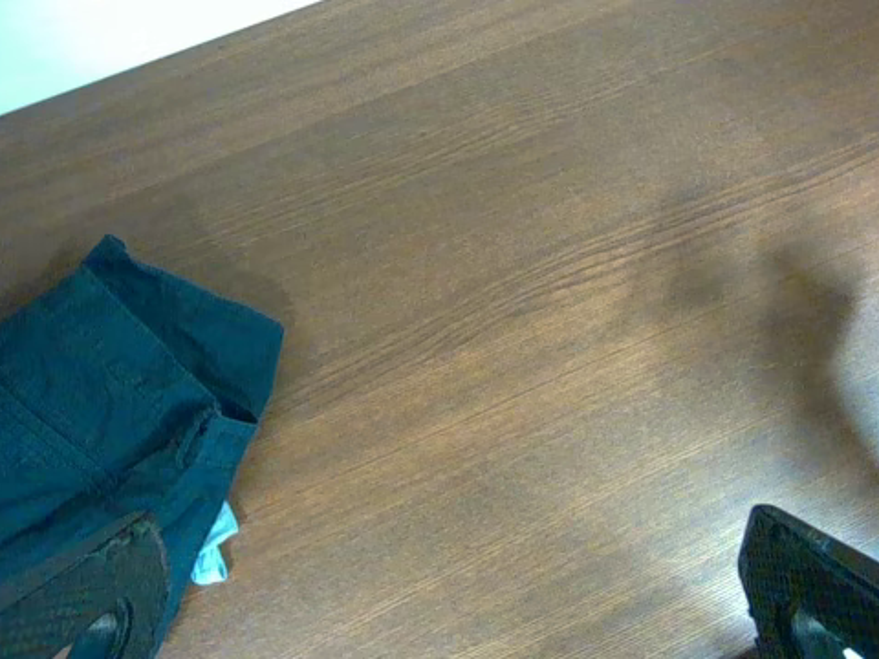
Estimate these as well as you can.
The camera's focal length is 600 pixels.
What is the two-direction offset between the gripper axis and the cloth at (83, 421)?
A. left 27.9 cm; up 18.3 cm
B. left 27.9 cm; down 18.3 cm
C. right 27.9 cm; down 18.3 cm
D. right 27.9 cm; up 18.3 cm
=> B
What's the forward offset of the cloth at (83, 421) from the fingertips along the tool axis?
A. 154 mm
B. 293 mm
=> B
